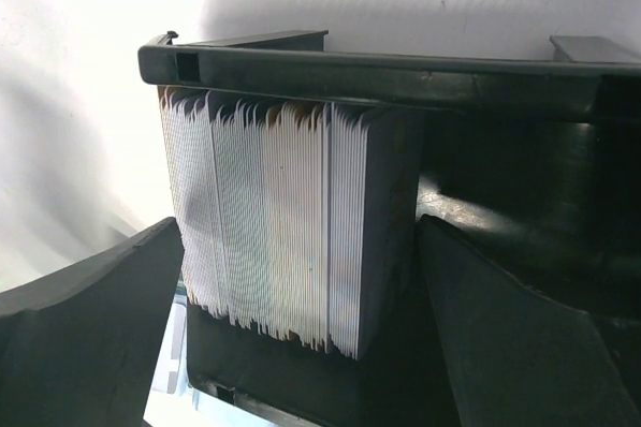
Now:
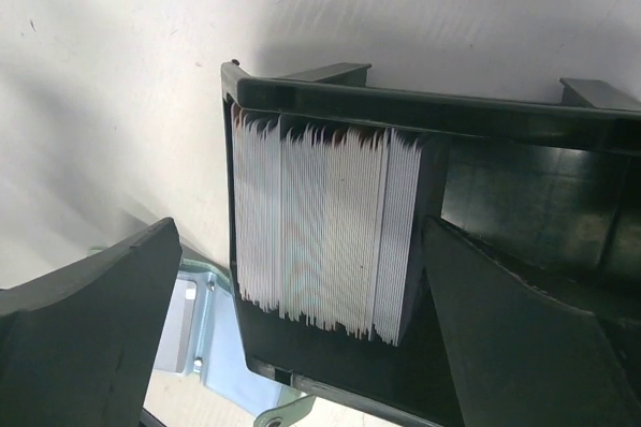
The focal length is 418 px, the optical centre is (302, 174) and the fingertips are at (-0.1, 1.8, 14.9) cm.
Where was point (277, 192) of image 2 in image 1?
[213, 183]
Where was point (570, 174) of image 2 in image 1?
[571, 155]
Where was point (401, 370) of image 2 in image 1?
[364, 390]
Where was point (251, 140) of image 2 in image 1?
[179, 123]
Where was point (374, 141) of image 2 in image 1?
[312, 119]
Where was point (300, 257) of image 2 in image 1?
[244, 257]
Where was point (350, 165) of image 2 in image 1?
[288, 149]
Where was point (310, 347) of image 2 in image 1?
[260, 359]
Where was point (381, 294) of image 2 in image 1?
[335, 299]
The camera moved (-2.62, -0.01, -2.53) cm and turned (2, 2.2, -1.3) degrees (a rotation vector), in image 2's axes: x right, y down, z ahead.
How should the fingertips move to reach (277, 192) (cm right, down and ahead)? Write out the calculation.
Match in image 1: (213, 183)
Lens distortion: small
Corrected for the turn = (213, 183) rotated by (-2, -2.2, 1.3) degrees = (196, 196)
Disparity in x = 196 − 277 = -81 px
Pixels from centre = 196 − 302 = -106 px
Depth = (focal length × move right − pixels from centre × move ahead) ÷ disparity = (418 × (-2.62) − (-106) × (-2.53)) ÷ (-81) = (-1095.16 − 268.18) ÷ (-81) = -1363.34 ÷ (-81) = 16.8 cm
Right of the camera = (x − centre x) × depth ÷ focal length = (277 − 302) × 16.8 ÷ 418 = -1.0 cm
Down from the camera = (y − centre y) × depth ÷ focal length = (192 − 174) × 16.8 ÷ 418 = 0.7 cm
From the fingertips = (right, down, depth) − fingertips = (-1.0, 0.7, 16.8) − (-0.1, 1.8, 14.9) = (-0.9, -1.1, 1.9) cm
Between the fingers? no
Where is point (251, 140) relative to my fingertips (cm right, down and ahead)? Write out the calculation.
Match in image 1: (179, 123)
Lens distortion: small
Corrected for the turn = (179, 123) rotated by (-2, -2.2, 1.3) degrees = (163, 134)
Disparity in x = 163 − 251 = -88 px
Pixels from centre = 163 − 302 = -139 px
Depth = (focal length × move right − pixels from centre × move ahead) ÷ disparity = (418 × (-2.62) − (-139) × (-2.53)) ÷ (-88) = (-1095.16 − 351.67) ÷ (-88) = -1446.83 ÷ (-88) = 16.4 cm
Right of the camera = (x − centre x) × depth ÷ focal length = (251 − 302) × 16.4 ÷ 418 = -2.0 cm
Down from the camera = (y − centre y) × depth ÷ focal length = (140 − 174) × 16.4 ÷ 418 = -1.3 cm
From the fingertips = (right, down, depth) − fingertips = (-2.0, -1.3, 16.4) − (-0.1, 1.8, 14.9) = (-1.9, -3.1, 1.5) cm
Between the fingers? no
